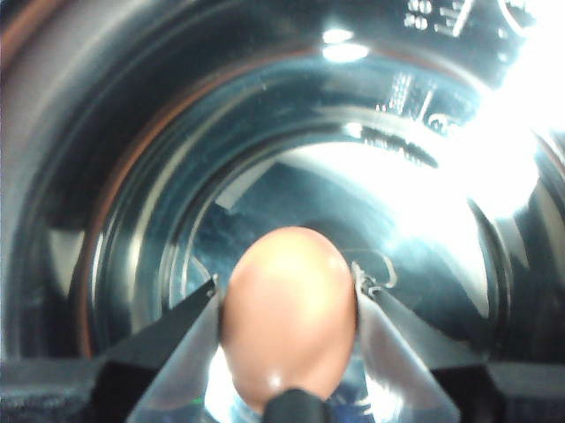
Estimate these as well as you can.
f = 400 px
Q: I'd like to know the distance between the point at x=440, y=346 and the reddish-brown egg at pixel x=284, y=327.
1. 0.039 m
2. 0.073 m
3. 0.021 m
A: 1. 0.039 m
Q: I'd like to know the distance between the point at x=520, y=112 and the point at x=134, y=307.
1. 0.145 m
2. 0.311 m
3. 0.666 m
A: 1. 0.145 m
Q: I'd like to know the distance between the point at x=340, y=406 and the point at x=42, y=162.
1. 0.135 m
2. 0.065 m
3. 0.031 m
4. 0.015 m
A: 1. 0.135 m
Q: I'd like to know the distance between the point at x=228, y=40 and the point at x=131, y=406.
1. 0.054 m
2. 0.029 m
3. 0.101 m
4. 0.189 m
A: 3. 0.101 m
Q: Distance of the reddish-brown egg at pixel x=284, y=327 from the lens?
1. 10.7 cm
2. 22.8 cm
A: 1. 10.7 cm
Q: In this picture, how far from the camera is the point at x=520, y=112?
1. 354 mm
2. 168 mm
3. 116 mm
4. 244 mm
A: 3. 116 mm
